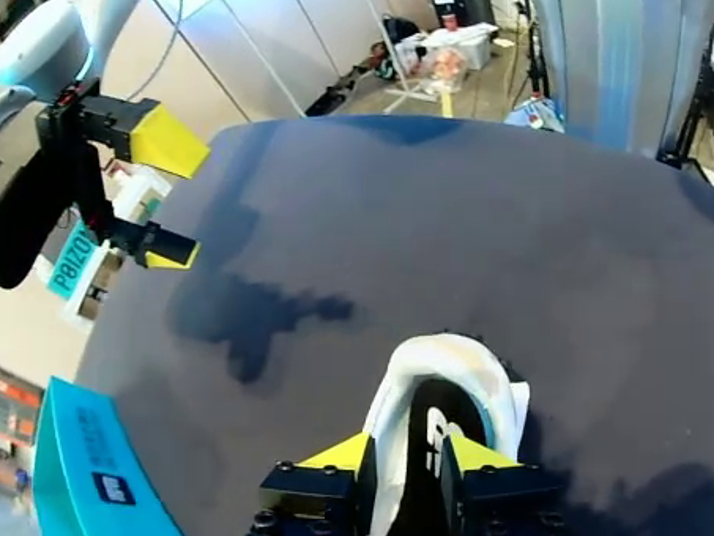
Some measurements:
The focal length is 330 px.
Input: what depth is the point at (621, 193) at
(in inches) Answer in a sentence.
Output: Seen from the camera, the point at (621, 193) lies at a depth of 9.9 inches.
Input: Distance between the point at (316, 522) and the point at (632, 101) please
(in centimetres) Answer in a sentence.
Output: A straight line from the point at (316, 522) to the point at (632, 101) would be 71.7 centimetres long.
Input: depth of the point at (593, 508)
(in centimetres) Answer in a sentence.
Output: The z-distance from the camera to the point at (593, 508) is 14.1 centimetres.
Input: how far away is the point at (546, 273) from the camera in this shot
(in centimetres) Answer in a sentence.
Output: The z-distance from the camera to the point at (546, 273) is 25.0 centimetres.
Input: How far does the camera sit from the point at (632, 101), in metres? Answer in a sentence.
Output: In camera coordinates, the point at (632, 101) has a depth of 0.400 metres.
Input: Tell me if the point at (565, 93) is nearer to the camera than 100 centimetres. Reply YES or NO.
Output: YES
